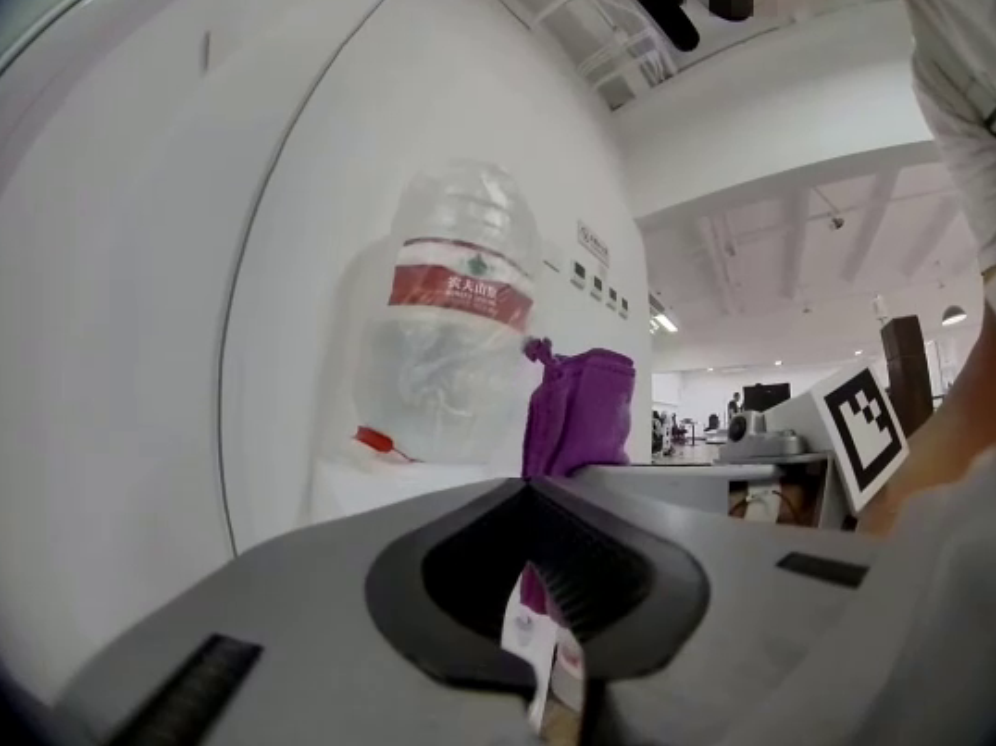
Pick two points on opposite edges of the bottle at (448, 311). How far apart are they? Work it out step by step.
Actual span ≈ 18.6 cm
Opposite edges: (389, 300), (527, 327)
Apparent span = √((527 − 389)² + (327 − 300)²) = 141 px
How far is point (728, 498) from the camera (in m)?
0.09
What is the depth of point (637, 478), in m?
0.11
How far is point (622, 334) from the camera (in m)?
1.25
